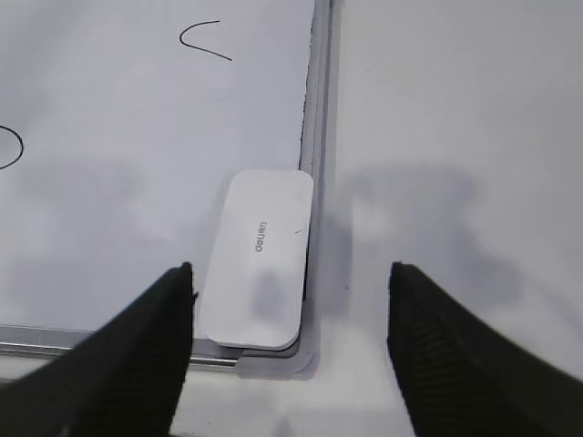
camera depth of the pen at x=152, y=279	Not in frame.
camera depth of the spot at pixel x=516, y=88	41.9 centimetres.
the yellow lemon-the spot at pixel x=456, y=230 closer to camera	Not in the image.
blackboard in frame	Yes.
